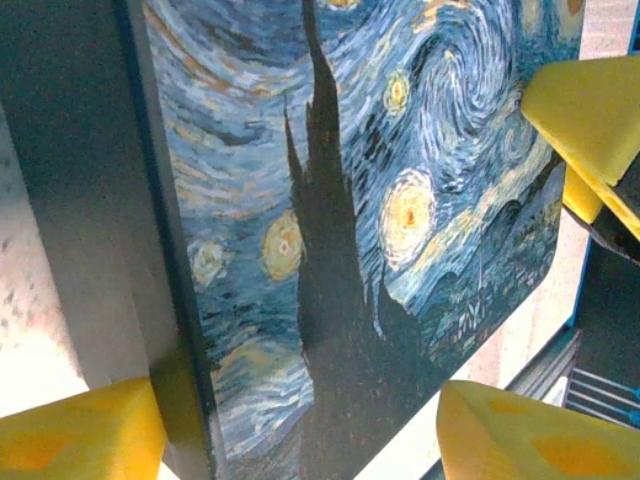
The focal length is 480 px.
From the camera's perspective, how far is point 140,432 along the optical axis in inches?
3.13

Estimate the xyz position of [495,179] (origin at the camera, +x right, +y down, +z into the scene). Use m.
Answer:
(0.051, -0.018, 0.142)

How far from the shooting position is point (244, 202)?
0.072m

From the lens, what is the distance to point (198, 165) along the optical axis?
0.065 meters

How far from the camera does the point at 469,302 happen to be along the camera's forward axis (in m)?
0.147

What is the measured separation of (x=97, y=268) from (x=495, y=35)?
0.109 metres

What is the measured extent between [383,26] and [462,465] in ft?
0.257

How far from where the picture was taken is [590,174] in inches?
5.10

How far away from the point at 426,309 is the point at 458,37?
66 mm

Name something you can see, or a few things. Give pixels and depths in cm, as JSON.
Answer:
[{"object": "tin", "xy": [332, 179], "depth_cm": 8.6}]

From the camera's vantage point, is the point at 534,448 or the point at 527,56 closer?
the point at 534,448

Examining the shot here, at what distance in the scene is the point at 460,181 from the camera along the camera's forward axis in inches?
4.90

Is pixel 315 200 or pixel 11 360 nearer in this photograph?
pixel 315 200

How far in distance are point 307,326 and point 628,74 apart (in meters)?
0.104

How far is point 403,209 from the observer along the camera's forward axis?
10.6 centimetres

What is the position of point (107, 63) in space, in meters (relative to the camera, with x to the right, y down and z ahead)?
(-0.027, -0.023, 0.059)

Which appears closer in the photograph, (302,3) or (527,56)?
(302,3)

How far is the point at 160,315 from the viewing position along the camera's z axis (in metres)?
0.073
